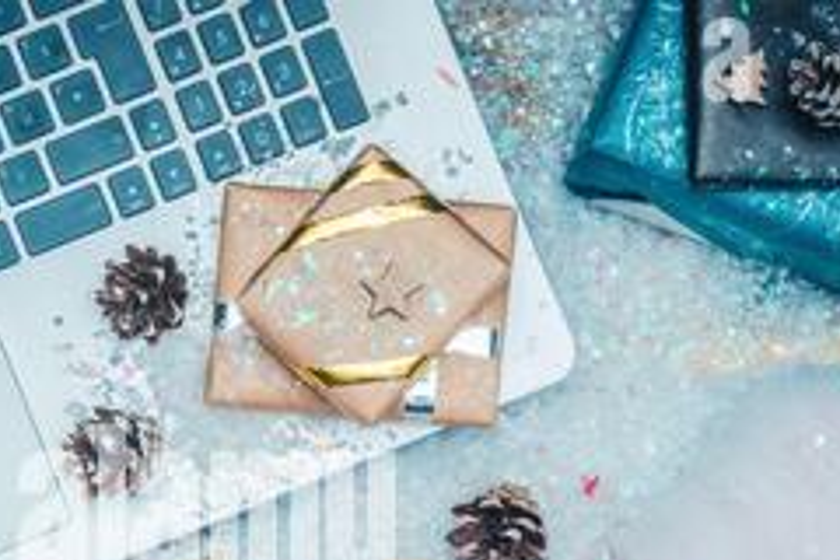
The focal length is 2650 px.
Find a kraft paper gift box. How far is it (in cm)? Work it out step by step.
Pixel: (292, 393)
Edges: (218, 292), (498, 351)
Size in the image = sqrt((498 - 218)^2 + (351 - 292)^2) = 286 px
True size ≈ 9.8 cm
Distance from the camera = focal length * true size / size in the image = 2650 * 9.8 / 286 = 90.8 cm
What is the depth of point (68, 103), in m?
0.887
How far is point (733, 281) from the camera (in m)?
0.948
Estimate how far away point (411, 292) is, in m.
0.898
